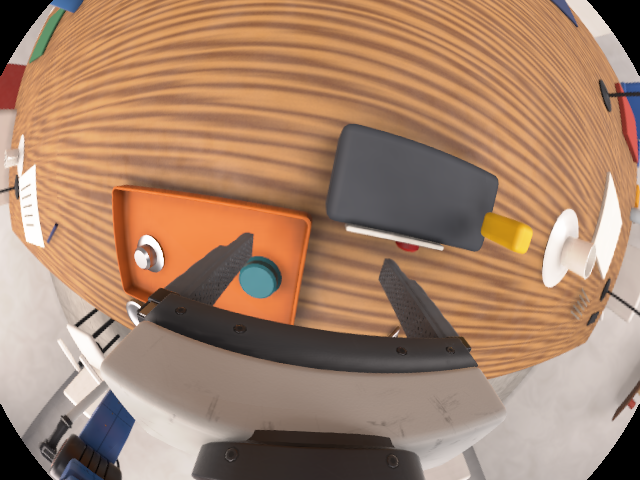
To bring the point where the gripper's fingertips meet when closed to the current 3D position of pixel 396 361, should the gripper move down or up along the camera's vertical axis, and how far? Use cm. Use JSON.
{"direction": "down", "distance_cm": 2.5}

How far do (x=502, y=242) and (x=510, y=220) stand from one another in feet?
0.06

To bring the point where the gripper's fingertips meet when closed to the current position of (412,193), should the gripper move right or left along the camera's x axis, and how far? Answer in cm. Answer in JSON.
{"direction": "right", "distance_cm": 8.3}

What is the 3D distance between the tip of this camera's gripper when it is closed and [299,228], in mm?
53

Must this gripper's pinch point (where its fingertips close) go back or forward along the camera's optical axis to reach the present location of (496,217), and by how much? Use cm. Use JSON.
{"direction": "back", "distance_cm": 6.7}

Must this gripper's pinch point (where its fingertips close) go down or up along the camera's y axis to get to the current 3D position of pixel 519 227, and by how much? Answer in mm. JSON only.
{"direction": "up", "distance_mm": 26}

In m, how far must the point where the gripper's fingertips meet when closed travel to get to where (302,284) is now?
0.08

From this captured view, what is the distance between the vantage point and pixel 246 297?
0.27 meters

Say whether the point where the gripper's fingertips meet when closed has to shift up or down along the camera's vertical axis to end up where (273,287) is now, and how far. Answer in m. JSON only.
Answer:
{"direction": "down", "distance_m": 0.039}

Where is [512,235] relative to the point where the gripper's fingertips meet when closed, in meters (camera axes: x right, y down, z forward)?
(0.149, -0.020, -0.088)

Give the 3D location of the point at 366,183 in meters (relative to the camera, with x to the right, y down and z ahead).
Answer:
(0.039, -0.047, 0.175)

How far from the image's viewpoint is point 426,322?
11.1 centimetres

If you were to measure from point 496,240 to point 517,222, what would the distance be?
0.03m

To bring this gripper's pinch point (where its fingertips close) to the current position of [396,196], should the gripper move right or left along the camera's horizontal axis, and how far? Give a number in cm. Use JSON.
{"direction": "right", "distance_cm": 6.8}

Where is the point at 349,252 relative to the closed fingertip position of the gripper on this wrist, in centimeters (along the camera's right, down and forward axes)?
(3.7, -0.2, 4.9)

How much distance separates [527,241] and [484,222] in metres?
0.05

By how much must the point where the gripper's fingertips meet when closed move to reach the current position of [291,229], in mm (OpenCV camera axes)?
(-31, -29, 38)

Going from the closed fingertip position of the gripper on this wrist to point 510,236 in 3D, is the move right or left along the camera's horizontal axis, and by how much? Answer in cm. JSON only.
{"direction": "right", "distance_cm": 14.9}

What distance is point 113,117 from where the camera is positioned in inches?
7.73

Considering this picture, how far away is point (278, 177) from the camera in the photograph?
232 mm
